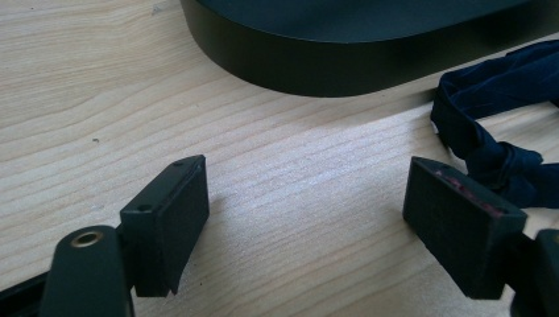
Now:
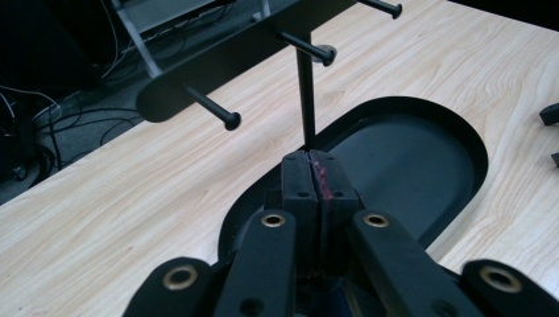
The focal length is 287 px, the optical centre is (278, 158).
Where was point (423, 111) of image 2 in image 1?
out of view
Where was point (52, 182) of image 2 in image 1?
out of view
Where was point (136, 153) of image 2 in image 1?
out of view
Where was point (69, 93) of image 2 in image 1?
out of view
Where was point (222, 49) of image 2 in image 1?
moved
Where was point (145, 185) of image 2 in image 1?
out of view
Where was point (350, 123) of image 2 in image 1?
out of view
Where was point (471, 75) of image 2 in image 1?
out of view
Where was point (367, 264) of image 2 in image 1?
on the gripper
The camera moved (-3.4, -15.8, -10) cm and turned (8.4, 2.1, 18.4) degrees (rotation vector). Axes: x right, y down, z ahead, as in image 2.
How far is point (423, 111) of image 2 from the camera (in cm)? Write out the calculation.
In image 1: out of view, so can't triangulate
Depth ≈ 33.6 cm
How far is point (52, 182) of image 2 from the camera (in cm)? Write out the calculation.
In image 1: out of view, so can't triangulate
Depth ≈ 37.3 cm
